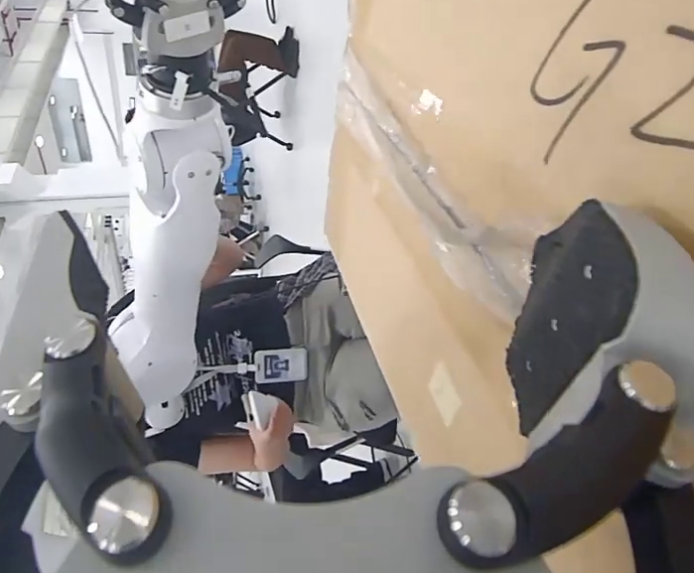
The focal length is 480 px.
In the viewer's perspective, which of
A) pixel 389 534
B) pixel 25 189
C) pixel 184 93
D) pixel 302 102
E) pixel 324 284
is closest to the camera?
pixel 389 534

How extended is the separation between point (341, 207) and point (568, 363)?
8.25 inches

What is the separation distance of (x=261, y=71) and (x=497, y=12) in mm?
3128

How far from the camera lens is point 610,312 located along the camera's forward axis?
0.247 feet

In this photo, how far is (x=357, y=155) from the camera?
0.234 meters

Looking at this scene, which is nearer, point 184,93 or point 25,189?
point 184,93

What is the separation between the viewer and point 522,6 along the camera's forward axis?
0.106m

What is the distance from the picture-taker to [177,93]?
0.386 m

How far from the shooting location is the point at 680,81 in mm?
76

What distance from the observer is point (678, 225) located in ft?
0.276

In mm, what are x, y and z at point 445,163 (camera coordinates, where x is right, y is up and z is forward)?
(32, 41, 156)

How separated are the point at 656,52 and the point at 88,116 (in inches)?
244.06

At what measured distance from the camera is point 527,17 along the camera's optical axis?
0.345 feet

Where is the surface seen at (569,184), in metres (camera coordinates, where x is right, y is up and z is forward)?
(0.050, 0.023, 0.107)

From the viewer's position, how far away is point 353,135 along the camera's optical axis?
9.18 inches

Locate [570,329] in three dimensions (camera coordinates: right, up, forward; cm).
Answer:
(3.6, -0.7, 8.1)

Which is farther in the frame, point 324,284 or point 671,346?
point 324,284

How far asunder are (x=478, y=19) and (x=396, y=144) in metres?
0.070

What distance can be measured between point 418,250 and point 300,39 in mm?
2992

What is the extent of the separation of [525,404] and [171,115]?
16.02 inches

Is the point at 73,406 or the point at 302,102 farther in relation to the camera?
the point at 302,102

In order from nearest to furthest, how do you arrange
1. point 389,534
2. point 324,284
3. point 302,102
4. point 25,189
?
point 389,534
point 324,284
point 302,102
point 25,189

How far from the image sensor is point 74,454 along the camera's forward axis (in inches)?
2.88
